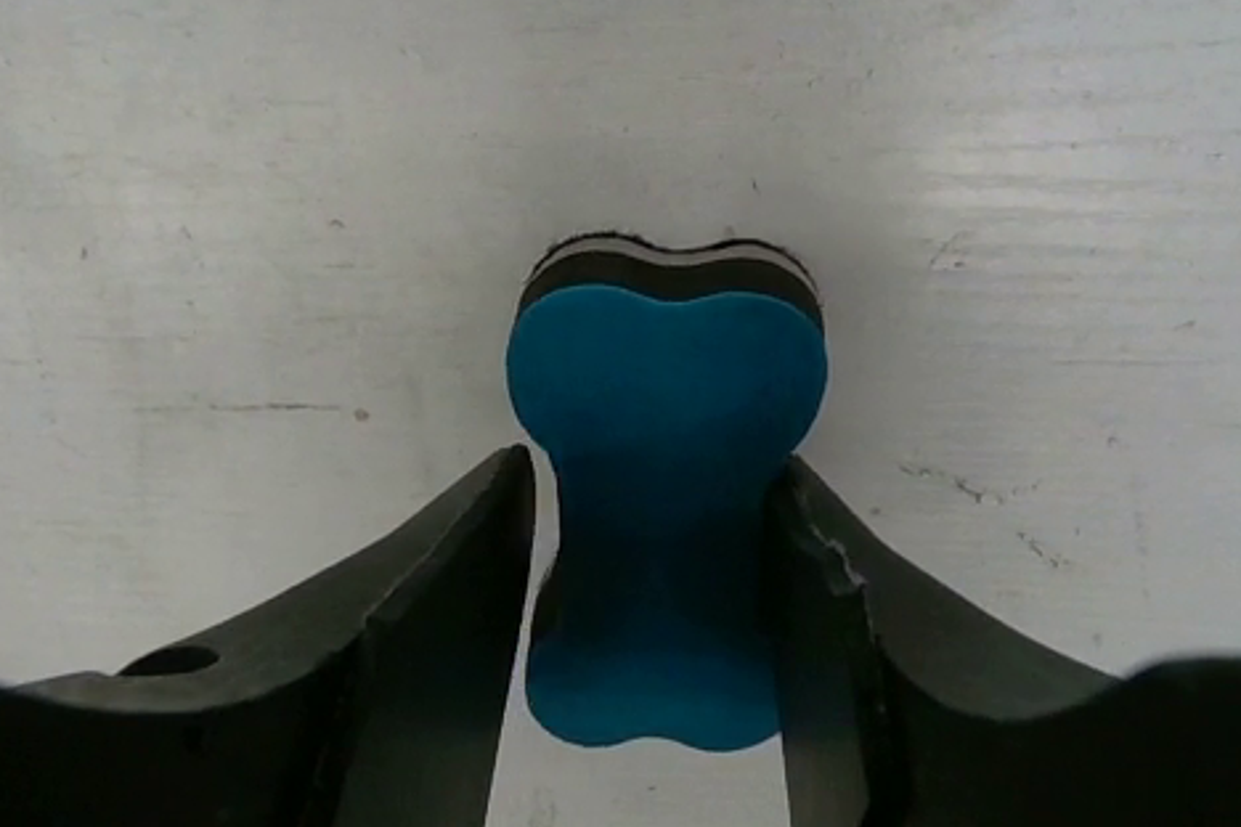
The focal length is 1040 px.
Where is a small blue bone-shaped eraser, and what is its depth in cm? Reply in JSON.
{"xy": [664, 369], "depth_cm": 11.9}
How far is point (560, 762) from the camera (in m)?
0.215
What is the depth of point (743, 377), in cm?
11.9
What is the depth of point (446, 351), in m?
0.176
